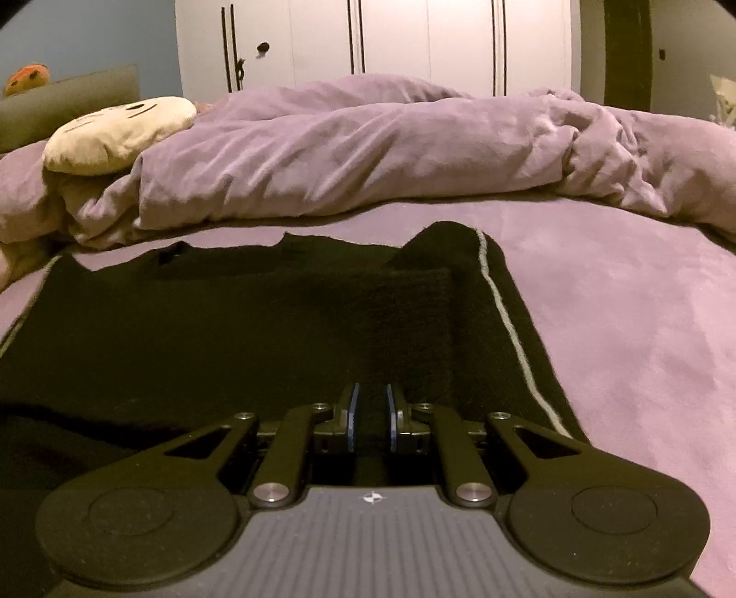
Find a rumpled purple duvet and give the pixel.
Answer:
(368, 152)

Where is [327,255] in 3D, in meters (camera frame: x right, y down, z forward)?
(-0.041, -0.046, 0.287)

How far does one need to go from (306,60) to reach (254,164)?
1.798 metres

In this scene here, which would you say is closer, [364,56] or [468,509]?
[468,509]

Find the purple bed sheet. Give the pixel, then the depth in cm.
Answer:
(620, 322), 21.0 cm

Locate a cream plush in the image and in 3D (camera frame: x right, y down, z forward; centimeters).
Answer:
[120,129], at (-40.0, -28.4, 36.7)

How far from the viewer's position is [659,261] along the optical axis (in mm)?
275

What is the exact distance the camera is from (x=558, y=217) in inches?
14.80

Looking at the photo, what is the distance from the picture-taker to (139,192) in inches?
15.66

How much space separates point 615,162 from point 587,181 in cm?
5.8

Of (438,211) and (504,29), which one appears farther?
(504,29)

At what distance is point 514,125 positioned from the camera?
38.7 centimetres

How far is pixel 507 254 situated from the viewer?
11.91 inches

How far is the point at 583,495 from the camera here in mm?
48

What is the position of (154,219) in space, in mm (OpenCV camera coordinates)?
(-321, -132, 411)

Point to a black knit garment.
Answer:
(229, 331)

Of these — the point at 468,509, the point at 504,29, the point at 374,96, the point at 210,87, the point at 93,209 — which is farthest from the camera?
the point at 210,87

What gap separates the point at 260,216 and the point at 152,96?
2079 mm

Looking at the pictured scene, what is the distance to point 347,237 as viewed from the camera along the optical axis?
1.196 ft

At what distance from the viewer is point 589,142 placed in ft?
1.260
